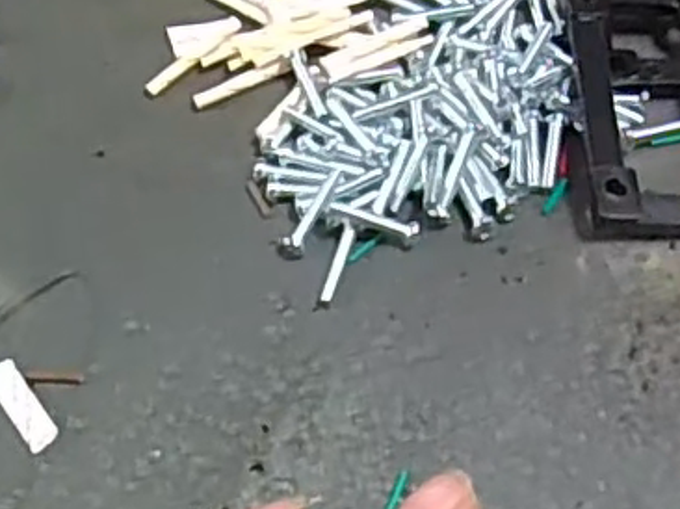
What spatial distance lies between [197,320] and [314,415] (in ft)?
0.120

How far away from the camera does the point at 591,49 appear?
0.851 feet

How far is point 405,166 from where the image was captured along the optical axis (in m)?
0.252

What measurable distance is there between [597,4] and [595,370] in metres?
0.099

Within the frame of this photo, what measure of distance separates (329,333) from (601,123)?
8.3cm

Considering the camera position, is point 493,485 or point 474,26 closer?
point 493,485

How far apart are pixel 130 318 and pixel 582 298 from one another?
10.4 cm

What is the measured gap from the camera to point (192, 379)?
0.235m

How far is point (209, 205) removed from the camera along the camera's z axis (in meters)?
0.257

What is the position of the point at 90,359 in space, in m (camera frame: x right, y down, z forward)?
(-0.056, 0.023, 0.237)

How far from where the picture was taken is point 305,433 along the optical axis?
0.227 metres

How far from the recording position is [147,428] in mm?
231

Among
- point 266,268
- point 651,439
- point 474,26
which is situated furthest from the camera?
point 474,26

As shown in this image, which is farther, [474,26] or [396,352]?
[474,26]

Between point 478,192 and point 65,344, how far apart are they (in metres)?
0.103

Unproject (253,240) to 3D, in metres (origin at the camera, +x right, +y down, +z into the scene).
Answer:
(-0.021, -0.003, 0.252)

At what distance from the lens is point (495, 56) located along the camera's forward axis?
0.879 feet

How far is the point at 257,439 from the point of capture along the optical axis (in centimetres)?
22.6

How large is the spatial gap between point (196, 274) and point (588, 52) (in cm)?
11.3

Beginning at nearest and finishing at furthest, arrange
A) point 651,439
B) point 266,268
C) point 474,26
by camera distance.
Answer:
point 651,439 → point 266,268 → point 474,26

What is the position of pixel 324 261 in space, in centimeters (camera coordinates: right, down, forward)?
(-0.4, 0.1, 24.6)

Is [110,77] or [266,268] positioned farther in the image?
[110,77]

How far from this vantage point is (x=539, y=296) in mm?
237
